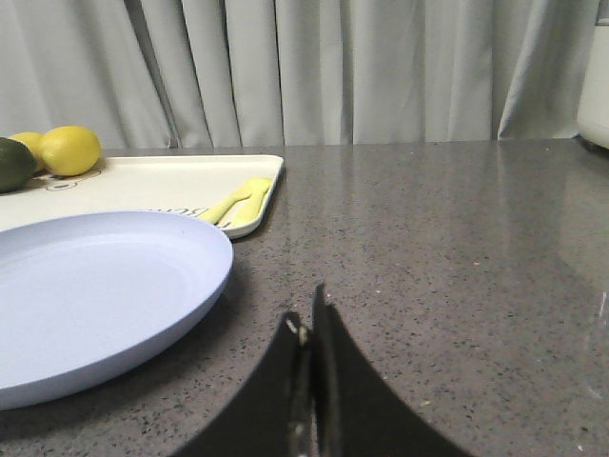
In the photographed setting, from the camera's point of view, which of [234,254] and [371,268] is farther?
[234,254]

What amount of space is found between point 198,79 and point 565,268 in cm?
59.5

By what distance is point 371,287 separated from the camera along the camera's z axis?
0.34 meters

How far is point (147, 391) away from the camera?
245 mm

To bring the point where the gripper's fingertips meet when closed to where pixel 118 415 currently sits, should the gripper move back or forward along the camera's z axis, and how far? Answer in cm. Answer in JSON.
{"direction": "forward", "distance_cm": 11.5}

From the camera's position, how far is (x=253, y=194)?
51.7cm

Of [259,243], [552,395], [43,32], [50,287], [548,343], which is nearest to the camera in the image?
[552,395]

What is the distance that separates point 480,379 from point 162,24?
66.8 cm

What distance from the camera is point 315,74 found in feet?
2.42

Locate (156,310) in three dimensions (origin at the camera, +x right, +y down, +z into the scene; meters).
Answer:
(-0.096, 0.062, 0.312)

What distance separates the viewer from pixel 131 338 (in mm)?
285

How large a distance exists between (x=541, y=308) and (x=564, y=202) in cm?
22.2

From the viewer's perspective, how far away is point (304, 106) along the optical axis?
0.75 metres

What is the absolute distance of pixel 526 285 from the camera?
1.083 ft

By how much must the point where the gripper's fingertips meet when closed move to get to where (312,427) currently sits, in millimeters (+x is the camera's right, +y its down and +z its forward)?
(0, 22, 5)

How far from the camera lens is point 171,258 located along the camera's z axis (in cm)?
37.5

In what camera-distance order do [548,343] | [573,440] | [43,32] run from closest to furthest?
[573,440]
[548,343]
[43,32]

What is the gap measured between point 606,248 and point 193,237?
33.2 centimetres

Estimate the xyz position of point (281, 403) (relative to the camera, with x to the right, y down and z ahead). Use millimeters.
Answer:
(-3, 29, 74)

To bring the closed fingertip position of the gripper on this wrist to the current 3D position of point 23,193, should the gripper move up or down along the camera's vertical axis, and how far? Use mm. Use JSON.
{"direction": "up", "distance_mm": 60}

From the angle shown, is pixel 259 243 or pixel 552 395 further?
pixel 259 243

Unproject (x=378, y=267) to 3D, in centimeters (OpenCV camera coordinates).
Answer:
(6.0, 3.9, 36.4)

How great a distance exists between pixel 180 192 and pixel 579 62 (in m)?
0.59

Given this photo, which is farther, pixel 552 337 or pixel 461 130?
pixel 461 130

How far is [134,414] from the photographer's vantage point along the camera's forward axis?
231 millimetres

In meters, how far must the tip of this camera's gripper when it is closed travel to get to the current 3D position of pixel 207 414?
0.14

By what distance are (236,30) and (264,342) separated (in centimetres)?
56.6
